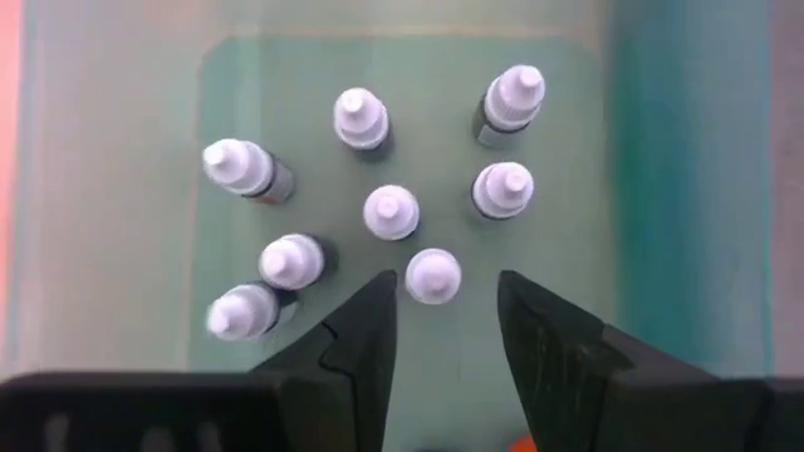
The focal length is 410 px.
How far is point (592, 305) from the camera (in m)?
0.15
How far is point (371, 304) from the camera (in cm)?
8.2
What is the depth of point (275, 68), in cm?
16.6
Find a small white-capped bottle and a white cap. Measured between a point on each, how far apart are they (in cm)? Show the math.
Small white-capped bottle: pixel (244, 168), depth ≈ 12.4 cm
White cap: pixel (434, 268), depth ≈ 12.1 cm
Gap in the image plane ≈ 6.5 cm
Depth gap = 12.4 − 12.1 = 0.3 cm
Total distance = √(gap in the image plane² + depth gap²) = √(6.5² + 0.3²) = 6.5 cm
